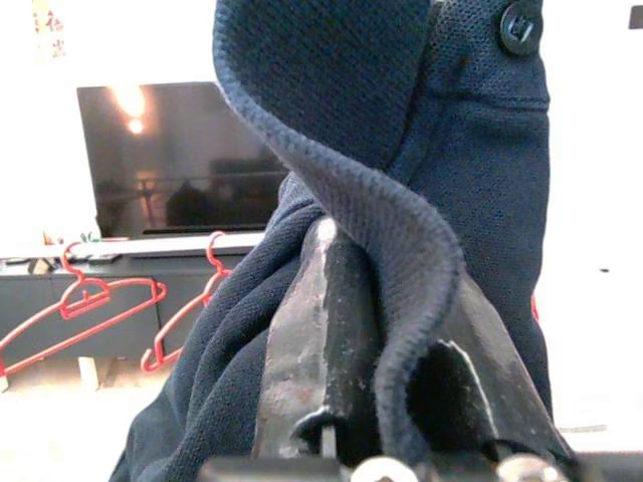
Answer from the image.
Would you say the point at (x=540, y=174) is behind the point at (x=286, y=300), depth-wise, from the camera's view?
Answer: yes
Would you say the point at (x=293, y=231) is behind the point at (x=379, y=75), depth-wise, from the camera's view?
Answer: yes
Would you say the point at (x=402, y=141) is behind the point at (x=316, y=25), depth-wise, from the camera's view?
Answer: yes
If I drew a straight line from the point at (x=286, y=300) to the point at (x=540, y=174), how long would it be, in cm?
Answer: Close to 7.3 centimetres.
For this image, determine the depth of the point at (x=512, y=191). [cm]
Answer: Roughly 10.0 centimetres from the viewpoint.
